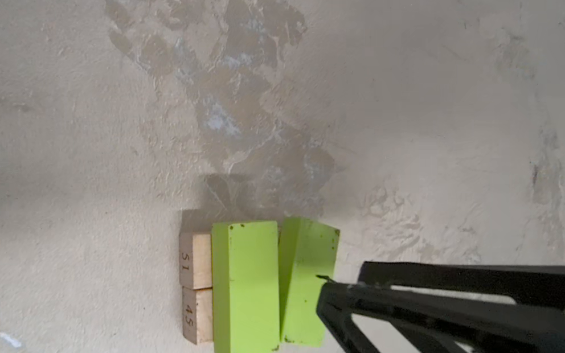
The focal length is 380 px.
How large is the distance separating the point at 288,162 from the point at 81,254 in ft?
0.429

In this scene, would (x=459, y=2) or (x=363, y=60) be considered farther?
(x=459, y=2)

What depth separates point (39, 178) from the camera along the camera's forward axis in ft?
0.470

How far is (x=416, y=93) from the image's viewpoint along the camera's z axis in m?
0.333

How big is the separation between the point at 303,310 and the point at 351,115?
5.30 inches

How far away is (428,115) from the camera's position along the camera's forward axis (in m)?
0.344

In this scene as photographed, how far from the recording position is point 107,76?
0.167 m

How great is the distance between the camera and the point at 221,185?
8.07 inches

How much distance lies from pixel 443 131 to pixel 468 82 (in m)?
0.060

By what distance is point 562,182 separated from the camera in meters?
0.524

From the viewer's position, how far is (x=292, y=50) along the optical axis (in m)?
0.247

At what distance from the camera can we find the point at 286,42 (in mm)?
244

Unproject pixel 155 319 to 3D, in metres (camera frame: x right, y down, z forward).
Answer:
(-0.062, 0.065, 0.174)

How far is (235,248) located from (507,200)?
0.349m

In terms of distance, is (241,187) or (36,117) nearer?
(36,117)

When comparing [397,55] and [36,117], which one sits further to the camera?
[397,55]

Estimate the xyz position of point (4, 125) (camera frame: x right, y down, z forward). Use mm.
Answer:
(-112, -20, 136)
